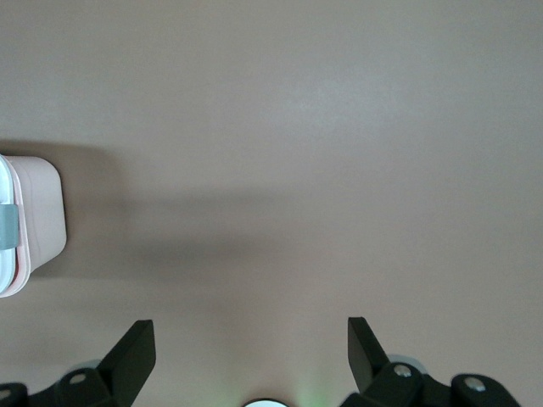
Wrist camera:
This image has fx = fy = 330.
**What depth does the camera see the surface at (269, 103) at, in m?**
0.575 m

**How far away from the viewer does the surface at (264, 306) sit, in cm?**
65.2 cm

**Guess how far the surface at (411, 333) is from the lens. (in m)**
0.650 m

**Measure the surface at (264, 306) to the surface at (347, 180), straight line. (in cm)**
29.6 cm

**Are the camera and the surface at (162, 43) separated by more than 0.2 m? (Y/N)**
Y

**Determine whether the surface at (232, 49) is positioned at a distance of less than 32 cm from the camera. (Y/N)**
N

